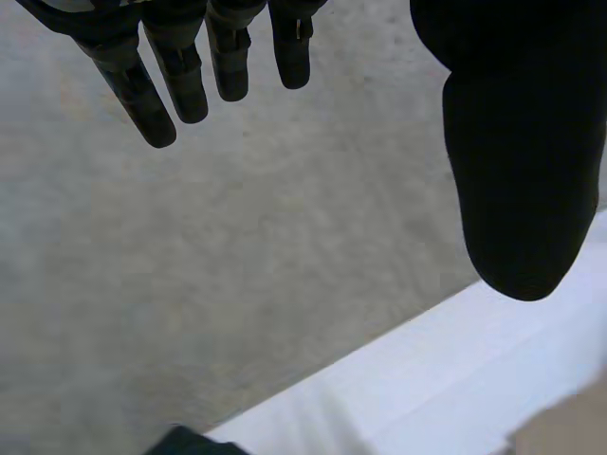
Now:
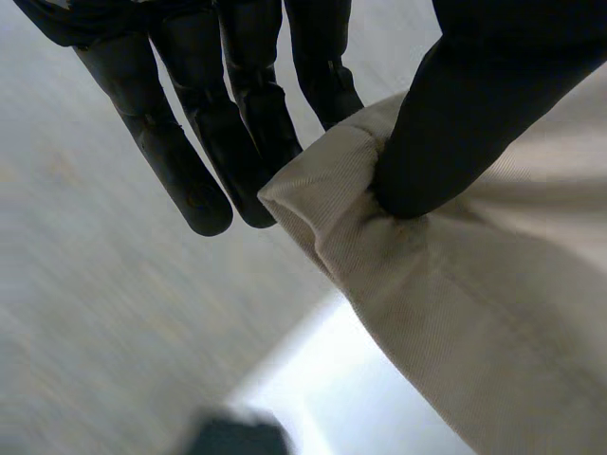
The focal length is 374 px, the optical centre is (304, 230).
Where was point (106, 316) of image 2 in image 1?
[104, 257]
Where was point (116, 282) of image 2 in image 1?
[127, 224]
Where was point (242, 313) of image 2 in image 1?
[251, 305]
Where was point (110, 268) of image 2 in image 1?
[126, 206]
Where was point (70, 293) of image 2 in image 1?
[76, 219]
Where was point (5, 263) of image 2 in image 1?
[23, 165]
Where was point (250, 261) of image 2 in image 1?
[279, 249]
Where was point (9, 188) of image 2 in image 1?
[57, 90]
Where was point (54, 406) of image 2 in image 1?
[13, 338]
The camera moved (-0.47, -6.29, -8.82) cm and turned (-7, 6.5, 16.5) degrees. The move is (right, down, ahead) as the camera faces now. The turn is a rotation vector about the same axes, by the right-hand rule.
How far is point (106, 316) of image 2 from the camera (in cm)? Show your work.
Same point in image 1: (104, 257)
Lens distortion: small
Corrected for the turn = (104, 257) rotated by (7, -6.5, -16.5) degrees = (60, 277)
Shift in x = 60 - 106 = -46 px
Pixels from centre = 60 - 304 = -244 px
Depth = (focal length × move right - pixels from centre × move ahead) / shift = (374 × (-0.47) - (-244) × (-8.82)) / (-46) = (-175.78 - 2152.08) / (-46) = -2327.86 / (-46) = 50.6 cm
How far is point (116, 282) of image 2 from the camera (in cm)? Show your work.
Same point in image 1: (127, 224)
Lens distortion: small
Corrected for the turn = (127, 224) rotated by (7, -6.5, -16.5) degrees = (72, 237)
Shift in y = 237 - 282 = -45 px
Pixels from centre = 237 - 230 = 7 px
Depth = (focal length × move down - pixels from centre × move ahead) / shift = (374 × (-6.29) - 7 × (-8.82)) / (-45) = (-2352.46 - (-61.74)) / (-45) = -2290.72 / (-45) = 50.9 cm
